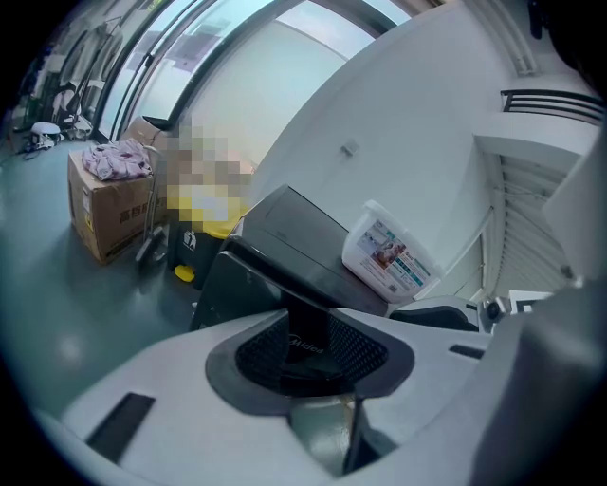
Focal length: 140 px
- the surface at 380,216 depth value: 0.173 meters
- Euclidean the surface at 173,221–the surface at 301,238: 0.736 meters
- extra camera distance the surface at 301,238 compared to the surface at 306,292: 0.055 meters
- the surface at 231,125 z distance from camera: 0.891 meters
